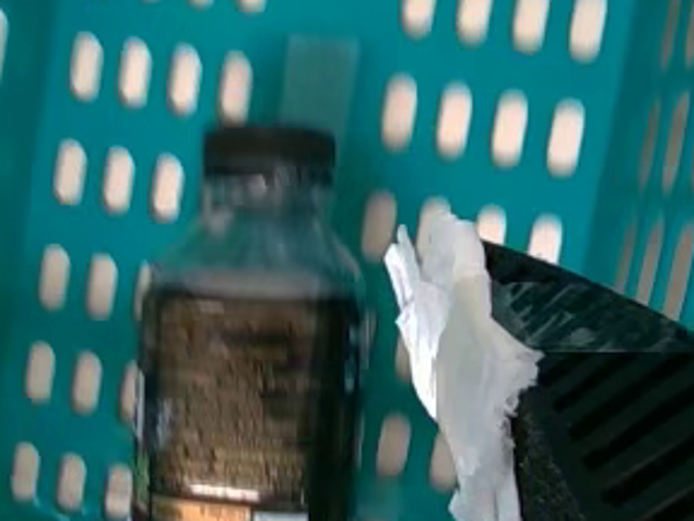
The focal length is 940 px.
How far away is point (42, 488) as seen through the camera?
12.91 inches

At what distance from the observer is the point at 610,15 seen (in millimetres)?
313

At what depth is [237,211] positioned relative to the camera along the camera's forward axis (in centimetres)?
26.4

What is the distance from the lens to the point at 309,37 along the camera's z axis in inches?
12.41

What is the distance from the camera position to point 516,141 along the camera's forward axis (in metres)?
0.32

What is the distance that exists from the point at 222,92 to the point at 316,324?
0.340ft

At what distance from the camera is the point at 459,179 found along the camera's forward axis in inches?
12.51

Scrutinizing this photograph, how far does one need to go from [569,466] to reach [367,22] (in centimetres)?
24.6

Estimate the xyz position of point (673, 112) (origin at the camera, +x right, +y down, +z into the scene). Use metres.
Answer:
(0.090, -0.041, 0.277)

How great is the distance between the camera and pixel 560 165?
31.6 cm

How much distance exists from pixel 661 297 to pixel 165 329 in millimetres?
135

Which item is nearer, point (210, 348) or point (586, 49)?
point (210, 348)

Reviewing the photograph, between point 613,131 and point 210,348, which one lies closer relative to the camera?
point 210,348

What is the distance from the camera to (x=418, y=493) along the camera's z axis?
320mm

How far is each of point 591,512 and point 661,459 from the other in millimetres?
11

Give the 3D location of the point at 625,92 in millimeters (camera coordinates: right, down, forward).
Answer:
(87, -53, 311)

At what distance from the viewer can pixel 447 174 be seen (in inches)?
12.51

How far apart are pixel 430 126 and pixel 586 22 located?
59 millimetres

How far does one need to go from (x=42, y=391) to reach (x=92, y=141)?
9.1 cm

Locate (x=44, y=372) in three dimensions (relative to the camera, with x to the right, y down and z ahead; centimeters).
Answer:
(-10.8, 4.0, 32.5)
